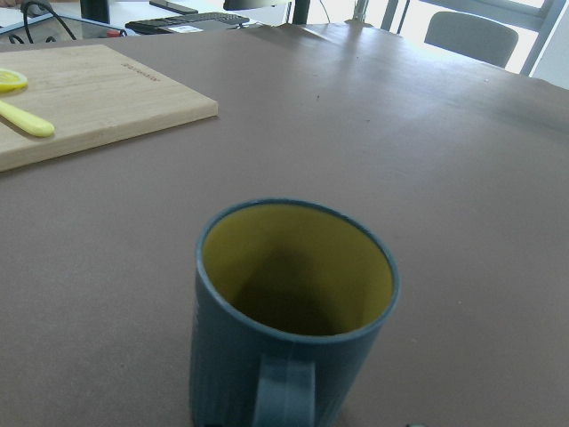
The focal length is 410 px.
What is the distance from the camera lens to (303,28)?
1.066 metres

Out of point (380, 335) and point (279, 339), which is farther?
point (380, 335)

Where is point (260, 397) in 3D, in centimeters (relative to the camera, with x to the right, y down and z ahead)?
(-0.7, 5.3, 12.2)

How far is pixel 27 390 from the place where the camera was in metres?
0.194

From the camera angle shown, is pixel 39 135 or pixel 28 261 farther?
pixel 39 135

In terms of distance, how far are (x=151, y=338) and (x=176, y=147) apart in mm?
235

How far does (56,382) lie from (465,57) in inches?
48.87

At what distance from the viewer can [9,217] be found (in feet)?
0.947

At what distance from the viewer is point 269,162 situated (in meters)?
0.428

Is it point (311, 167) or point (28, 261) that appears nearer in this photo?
point (28, 261)

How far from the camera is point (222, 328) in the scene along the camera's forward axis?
5.46 inches

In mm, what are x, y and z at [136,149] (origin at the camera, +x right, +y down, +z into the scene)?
(-143, -64, 398)

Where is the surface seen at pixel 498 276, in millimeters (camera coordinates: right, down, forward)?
(175, 49, 338)

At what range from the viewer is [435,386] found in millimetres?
239

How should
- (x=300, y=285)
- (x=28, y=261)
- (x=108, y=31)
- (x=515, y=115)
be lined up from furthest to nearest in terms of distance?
(x=108, y=31), (x=515, y=115), (x=28, y=261), (x=300, y=285)

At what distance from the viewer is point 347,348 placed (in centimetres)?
13.6

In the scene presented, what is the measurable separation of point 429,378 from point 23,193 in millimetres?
313

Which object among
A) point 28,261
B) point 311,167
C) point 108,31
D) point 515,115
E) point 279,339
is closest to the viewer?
point 279,339

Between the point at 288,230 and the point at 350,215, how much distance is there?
0.597 ft

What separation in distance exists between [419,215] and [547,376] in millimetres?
173

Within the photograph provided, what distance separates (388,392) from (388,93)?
591 millimetres

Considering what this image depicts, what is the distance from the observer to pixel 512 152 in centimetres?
59.0

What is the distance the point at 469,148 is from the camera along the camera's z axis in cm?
57.2
